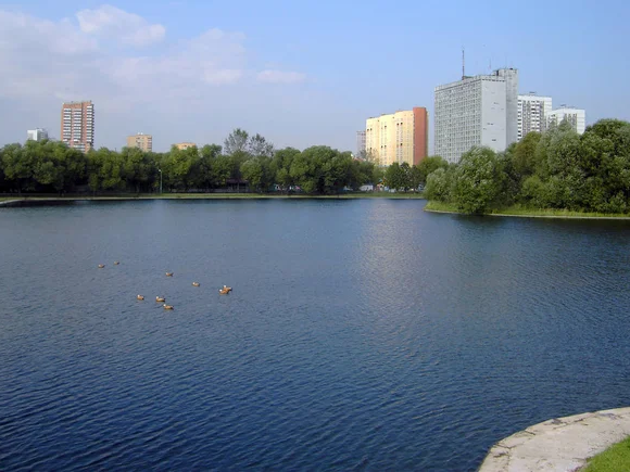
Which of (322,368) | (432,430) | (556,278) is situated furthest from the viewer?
(556,278)

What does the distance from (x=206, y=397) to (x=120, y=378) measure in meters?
2.83

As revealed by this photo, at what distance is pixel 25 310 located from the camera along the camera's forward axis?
908 inches

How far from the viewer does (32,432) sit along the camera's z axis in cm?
1281

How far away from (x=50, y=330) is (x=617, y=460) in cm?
1747

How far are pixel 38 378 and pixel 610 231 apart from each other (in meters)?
52.3

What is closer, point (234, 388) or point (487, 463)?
point (487, 463)

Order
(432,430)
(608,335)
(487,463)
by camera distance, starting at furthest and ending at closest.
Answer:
(608,335) → (432,430) → (487,463)

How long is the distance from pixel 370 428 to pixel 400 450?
3.69 feet

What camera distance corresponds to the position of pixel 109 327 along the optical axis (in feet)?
69.2

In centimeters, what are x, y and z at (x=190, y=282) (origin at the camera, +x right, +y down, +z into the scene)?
(-609, 229, 2967)

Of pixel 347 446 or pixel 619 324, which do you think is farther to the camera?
pixel 619 324

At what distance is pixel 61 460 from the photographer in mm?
11654

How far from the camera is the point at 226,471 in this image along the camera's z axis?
1130 cm

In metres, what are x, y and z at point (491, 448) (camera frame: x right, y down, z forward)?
(3.43, 4.14, 11.80)

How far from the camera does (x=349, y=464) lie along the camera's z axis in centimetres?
1155

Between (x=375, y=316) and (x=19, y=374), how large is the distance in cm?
1229

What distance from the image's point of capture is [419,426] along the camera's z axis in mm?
13227

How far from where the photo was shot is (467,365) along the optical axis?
679 inches

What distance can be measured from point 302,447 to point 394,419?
2466 mm

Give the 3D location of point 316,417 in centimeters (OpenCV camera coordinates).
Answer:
(4, 410, 1371)

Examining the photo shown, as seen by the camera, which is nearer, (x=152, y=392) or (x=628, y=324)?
(x=152, y=392)

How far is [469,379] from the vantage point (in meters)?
16.1
